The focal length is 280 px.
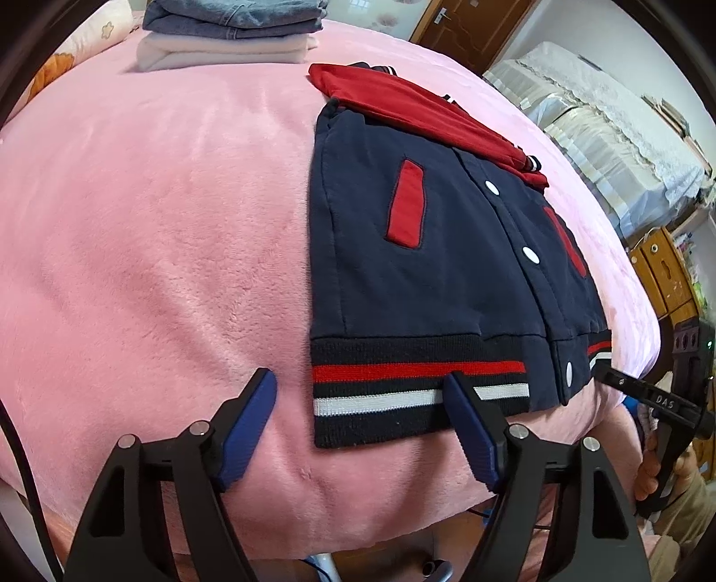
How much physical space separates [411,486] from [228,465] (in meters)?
0.07

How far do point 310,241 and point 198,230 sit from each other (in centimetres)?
5.1

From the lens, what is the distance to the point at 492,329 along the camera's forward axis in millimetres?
128

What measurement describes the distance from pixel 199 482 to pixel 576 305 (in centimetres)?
25.4

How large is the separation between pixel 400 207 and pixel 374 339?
0.08m

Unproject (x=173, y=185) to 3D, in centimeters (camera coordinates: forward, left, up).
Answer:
(10.6, 9.2, 5.9)

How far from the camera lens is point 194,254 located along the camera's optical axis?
3.84 inches

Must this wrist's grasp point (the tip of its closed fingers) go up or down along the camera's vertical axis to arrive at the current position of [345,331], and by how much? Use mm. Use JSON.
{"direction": "up", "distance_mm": 24}

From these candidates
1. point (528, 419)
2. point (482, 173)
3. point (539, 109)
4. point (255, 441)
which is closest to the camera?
point (255, 441)

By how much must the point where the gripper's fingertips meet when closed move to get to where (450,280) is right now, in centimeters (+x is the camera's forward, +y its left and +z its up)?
(0.4, -4.8, 4.6)

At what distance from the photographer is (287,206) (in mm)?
124

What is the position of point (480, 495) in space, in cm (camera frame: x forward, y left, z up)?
(10.5, -6.4, -9.9)

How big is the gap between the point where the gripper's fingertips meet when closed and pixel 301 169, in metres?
0.12

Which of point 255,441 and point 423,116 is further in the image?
point 423,116

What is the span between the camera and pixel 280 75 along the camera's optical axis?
202 mm

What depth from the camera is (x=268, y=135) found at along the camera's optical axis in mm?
146

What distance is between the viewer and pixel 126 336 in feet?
0.24

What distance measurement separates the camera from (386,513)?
86 millimetres

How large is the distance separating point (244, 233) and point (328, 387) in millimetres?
74

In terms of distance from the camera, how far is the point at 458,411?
0.09m

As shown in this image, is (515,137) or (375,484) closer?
(375,484)

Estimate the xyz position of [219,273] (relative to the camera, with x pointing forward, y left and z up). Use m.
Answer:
(0.100, 0.055, 0.012)

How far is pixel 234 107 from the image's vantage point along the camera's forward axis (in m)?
0.15

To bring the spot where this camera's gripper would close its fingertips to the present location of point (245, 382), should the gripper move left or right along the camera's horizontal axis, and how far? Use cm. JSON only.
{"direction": "left", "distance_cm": 4.0}

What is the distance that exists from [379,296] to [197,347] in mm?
75

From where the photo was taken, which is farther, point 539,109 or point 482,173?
point 539,109

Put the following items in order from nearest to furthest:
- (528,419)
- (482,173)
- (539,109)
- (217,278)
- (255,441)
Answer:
(255,441), (217,278), (528,419), (482,173), (539,109)
